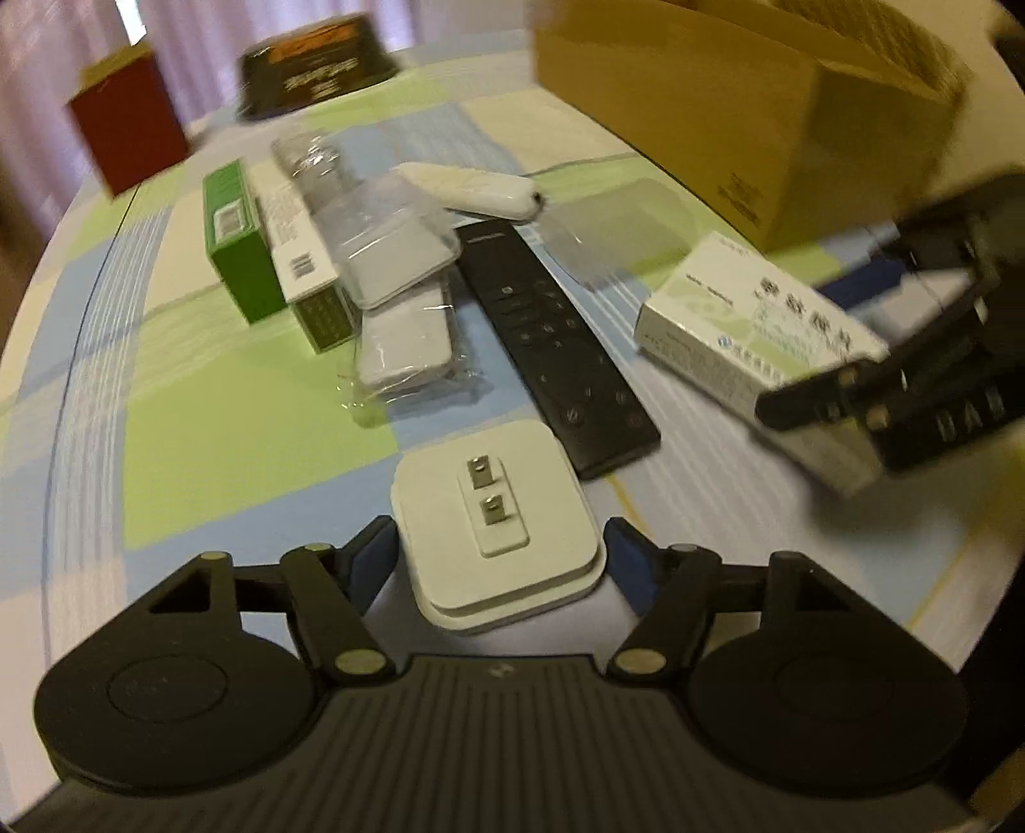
With the gripper opened to 5 inches, will the white plug adapter at [500, 533] fit between the fingers? yep
What's the distance between the green box at [236, 244] and the white remote at [464, 189]? A rough figure will do. Estimated: 6 inches.
From where this photo was taken, how far away is the white plug adapter at [500, 533]? A rough figure will do. Looks like 5 inches.
